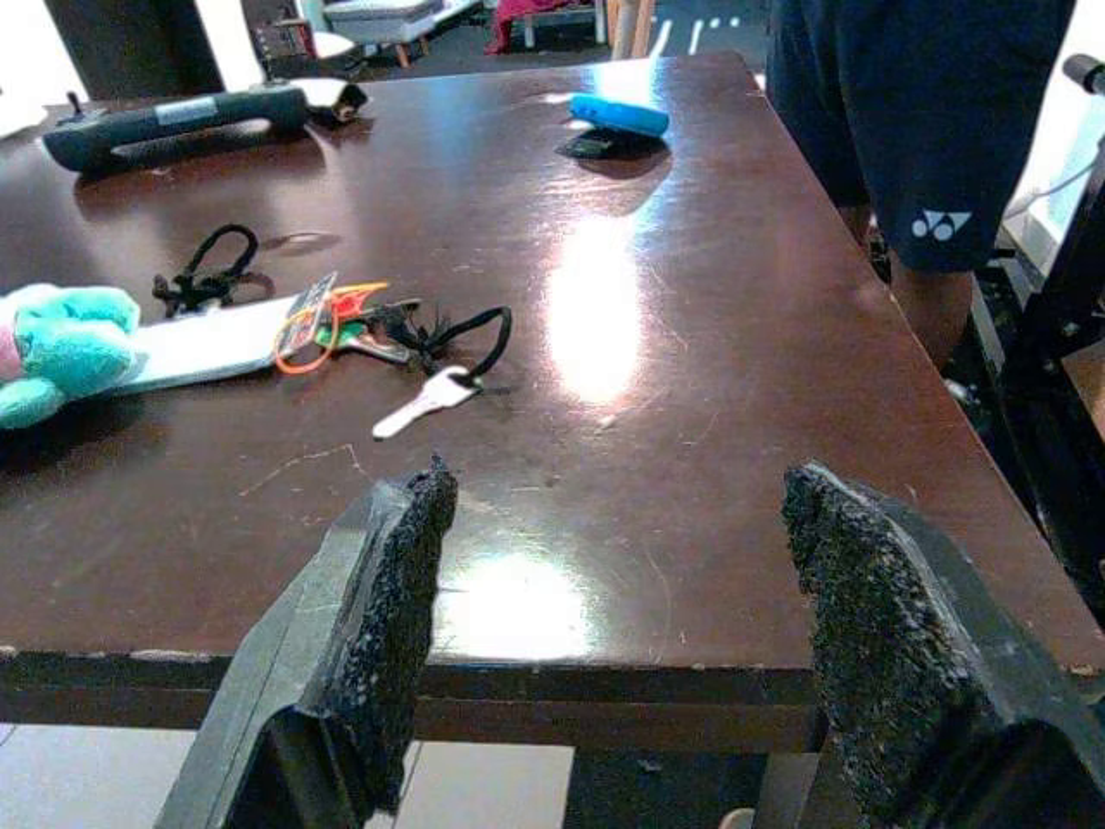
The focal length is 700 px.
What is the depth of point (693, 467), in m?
0.247
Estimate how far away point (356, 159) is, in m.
0.563
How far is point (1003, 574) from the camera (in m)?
0.201
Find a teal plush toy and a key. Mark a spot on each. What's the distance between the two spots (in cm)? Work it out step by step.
Teal plush toy: pixel (66, 349), depth ≈ 28.5 cm
Key: pixel (442, 392), depth ≈ 29.4 cm
Gap in the image plane ≈ 15.4 cm
Depth gap = 29.4 − 28.5 = 0.9 cm
Straight-line distance = √(gap in the image plane² + depth gap²) = √(15.4² + 0.9²) = 15.4 cm
